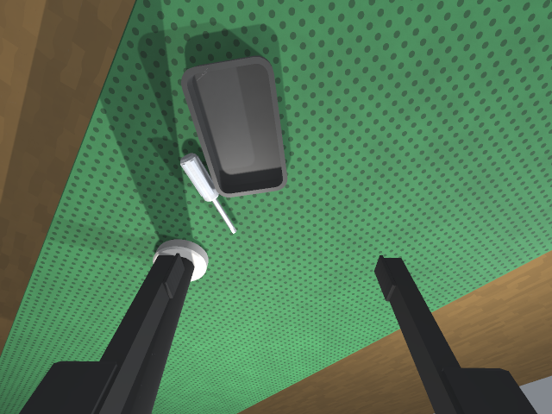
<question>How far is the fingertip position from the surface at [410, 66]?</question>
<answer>11.5 inches</answer>
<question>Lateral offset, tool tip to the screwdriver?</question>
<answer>4.0 inches left</answer>
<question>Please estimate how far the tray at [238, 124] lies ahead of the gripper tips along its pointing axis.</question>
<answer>9.2 inches</answer>
